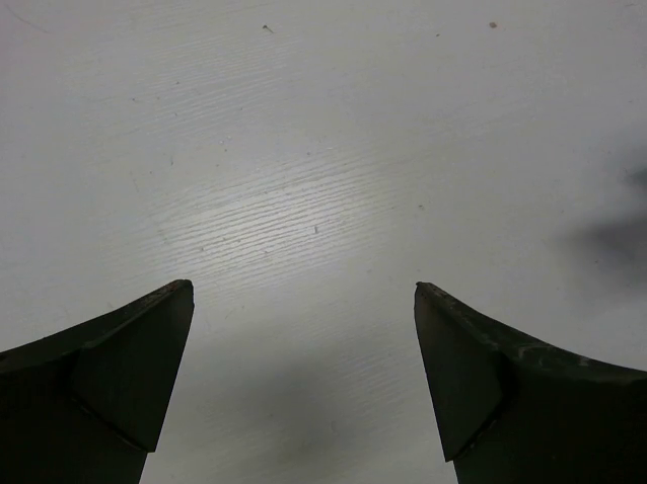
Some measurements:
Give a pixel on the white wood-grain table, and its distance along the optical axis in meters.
(303, 152), 0.33m
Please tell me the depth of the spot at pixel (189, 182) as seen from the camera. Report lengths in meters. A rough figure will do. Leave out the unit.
0.31
